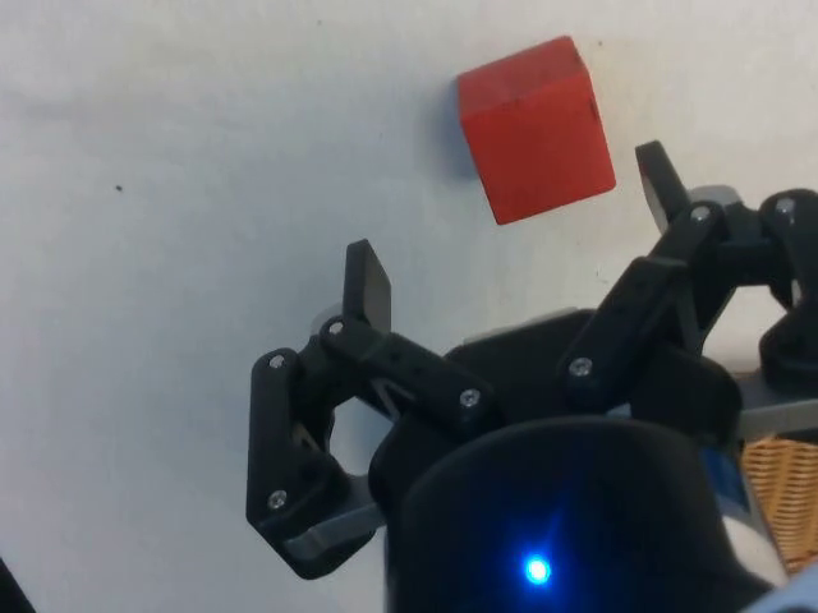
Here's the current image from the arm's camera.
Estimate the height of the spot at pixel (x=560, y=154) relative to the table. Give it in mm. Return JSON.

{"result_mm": 52}

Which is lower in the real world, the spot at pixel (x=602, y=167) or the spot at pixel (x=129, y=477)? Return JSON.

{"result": "spot at pixel (x=129, y=477)"}

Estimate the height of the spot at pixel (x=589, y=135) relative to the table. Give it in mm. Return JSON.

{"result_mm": 52}

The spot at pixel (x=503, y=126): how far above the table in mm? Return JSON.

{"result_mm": 52}

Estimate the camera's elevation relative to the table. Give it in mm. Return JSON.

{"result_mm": 329}

